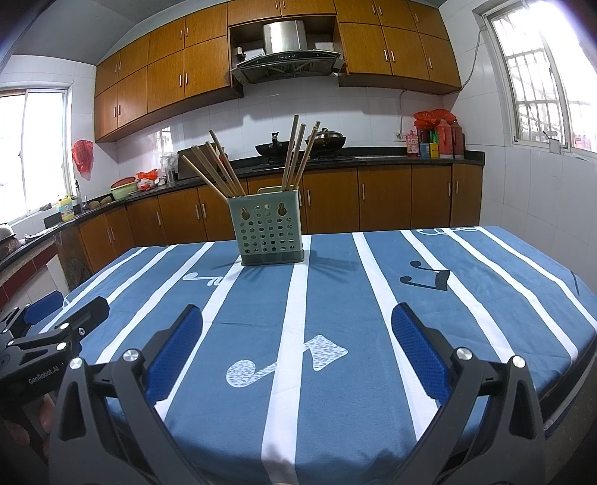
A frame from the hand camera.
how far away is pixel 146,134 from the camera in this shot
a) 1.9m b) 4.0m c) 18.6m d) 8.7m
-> a
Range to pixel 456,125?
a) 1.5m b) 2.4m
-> a
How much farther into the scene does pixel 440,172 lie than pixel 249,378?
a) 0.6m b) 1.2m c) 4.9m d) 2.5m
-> b
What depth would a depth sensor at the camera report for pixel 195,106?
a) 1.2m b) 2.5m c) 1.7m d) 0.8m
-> c
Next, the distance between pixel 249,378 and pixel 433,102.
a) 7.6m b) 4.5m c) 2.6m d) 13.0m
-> c
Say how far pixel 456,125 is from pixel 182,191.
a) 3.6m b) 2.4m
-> b
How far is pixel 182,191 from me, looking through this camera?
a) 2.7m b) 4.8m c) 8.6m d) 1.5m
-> d
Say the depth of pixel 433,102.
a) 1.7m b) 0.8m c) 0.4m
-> a
